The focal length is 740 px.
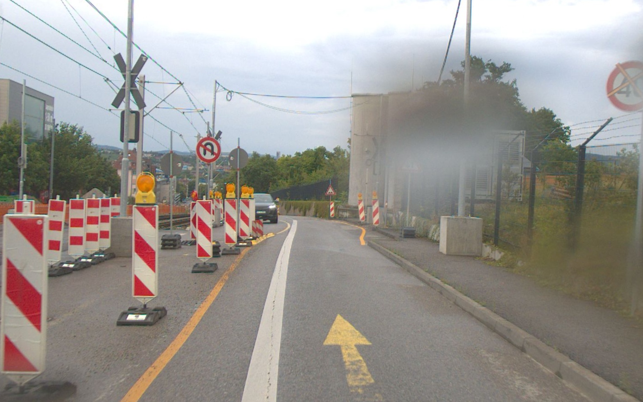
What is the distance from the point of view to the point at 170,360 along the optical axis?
6.73 m

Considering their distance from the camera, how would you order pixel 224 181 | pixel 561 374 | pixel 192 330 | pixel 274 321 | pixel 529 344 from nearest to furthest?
pixel 561 374
pixel 529 344
pixel 192 330
pixel 274 321
pixel 224 181

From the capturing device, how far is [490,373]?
6.37 m

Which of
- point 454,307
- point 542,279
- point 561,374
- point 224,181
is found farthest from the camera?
point 224,181

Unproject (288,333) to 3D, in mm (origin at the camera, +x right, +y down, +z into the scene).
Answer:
(-357, 1366, 8083)

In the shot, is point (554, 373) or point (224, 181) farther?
point (224, 181)

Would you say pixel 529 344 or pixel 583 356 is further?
pixel 529 344

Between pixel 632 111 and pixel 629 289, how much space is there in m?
2.35

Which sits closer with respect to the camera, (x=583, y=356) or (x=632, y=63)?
(x=583, y=356)

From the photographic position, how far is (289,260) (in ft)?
55.8

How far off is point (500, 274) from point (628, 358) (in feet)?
23.4

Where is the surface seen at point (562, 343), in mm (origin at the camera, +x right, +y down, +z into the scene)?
(2289, 1295, 6940)

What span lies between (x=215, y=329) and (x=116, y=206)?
1075 cm

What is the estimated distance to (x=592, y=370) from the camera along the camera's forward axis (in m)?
5.86

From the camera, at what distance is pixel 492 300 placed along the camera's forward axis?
32.5 feet

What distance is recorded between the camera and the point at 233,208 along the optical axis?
18077 millimetres

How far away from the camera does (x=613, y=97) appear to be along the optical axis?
8795mm

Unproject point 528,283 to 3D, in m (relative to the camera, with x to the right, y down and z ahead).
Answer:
(3.41, 1.29, 12.03)

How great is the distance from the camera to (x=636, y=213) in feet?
59.6

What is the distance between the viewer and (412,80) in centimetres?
5228

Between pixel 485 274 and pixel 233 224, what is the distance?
697 centimetres

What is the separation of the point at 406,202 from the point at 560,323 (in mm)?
22660

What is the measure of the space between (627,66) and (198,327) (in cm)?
584
